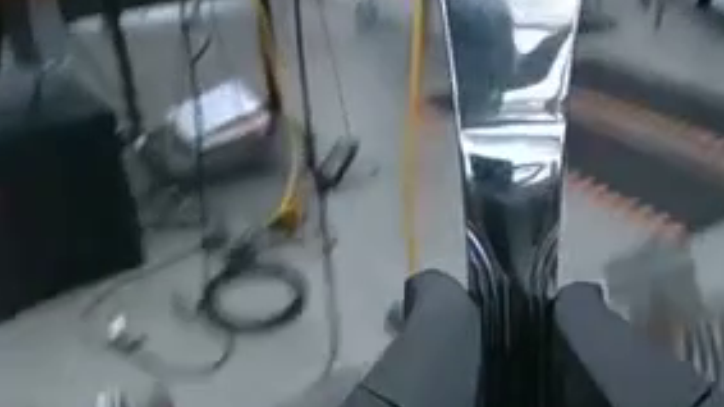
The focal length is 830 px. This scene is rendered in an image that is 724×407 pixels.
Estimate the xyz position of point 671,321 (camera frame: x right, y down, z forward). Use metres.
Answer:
(0.136, 0.051, 0.352)

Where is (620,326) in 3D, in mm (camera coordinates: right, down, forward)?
(28, 13, 88)

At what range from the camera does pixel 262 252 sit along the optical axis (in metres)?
2.47

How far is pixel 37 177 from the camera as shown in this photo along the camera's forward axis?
2.18m

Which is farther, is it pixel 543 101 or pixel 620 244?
pixel 620 244

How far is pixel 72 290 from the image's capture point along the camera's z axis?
2.34 meters

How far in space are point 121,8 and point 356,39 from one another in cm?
164.5

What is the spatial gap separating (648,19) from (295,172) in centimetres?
231.6

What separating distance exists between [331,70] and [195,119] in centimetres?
109.4

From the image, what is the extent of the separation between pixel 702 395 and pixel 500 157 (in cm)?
3.0

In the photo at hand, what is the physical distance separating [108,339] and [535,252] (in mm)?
2182

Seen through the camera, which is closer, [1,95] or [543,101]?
[543,101]

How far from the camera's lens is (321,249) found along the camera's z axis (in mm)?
2453

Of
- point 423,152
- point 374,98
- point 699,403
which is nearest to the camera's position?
point 699,403

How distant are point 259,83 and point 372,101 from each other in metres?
0.52

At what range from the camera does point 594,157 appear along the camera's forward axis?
280.7 centimetres

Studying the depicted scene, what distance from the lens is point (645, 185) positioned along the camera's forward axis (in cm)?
260.2

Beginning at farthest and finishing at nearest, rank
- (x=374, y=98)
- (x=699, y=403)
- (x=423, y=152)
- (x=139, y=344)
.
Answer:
(x=374, y=98), (x=423, y=152), (x=139, y=344), (x=699, y=403)

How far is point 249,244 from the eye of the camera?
8.211ft

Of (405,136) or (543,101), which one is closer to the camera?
(543,101)

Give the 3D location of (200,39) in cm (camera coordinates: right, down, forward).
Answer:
(-59.2, -61.5, 316.6)

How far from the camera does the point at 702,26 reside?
13.117 feet

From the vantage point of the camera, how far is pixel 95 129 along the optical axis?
2.21 meters
